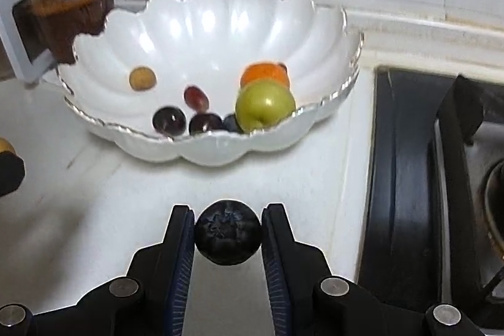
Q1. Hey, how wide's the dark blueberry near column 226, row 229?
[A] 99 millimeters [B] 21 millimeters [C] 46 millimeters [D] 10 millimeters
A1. [B]

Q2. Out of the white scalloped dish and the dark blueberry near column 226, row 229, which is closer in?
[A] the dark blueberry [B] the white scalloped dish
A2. [A]

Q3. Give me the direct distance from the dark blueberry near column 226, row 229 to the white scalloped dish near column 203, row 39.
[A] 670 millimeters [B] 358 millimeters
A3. [B]

